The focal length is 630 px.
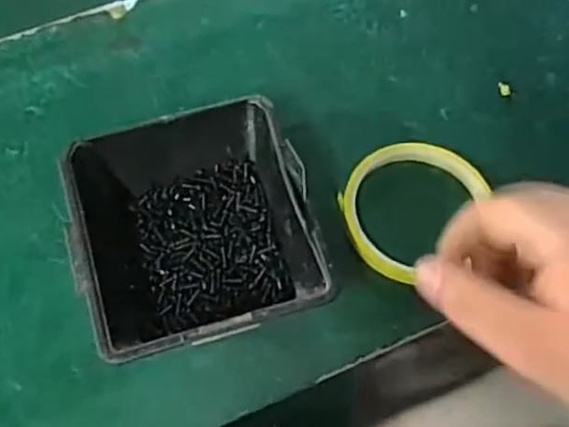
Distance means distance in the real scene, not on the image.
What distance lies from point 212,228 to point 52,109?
138 mm

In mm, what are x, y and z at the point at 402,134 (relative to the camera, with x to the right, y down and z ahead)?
(77, -52, 412)

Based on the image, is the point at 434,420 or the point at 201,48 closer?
the point at 201,48

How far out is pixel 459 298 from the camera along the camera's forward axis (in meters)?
0.261

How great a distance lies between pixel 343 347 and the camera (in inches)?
14.22

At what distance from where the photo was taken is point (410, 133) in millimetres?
412

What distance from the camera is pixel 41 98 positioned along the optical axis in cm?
40.4

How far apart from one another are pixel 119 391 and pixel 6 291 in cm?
9.2

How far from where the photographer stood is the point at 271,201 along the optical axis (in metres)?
0.372

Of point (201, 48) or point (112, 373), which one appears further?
point (201, 48)

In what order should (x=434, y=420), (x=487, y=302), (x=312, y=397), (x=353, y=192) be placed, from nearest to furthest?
(x=487, y=302)
(x=353, y=192)
(x=434, y=420)
(x=312, y=397)

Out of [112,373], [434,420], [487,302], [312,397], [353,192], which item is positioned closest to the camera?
[487,302]

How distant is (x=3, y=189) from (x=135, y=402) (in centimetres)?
15.3

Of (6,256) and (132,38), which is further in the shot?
(132,38)

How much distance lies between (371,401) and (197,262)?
29.5 centimetres

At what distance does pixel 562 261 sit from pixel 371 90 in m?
0.207

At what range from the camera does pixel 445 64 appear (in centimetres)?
43.3

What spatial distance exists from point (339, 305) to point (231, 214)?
0.082 metres

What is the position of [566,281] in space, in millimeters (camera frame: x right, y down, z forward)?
(109, 26, 246)

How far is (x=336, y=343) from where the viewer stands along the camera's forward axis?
36.2 centimetres

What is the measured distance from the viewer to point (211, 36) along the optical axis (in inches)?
16.75

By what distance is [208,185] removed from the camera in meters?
0.376

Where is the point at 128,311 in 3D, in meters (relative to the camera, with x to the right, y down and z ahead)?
(-0.085, 0.054, 0.340)
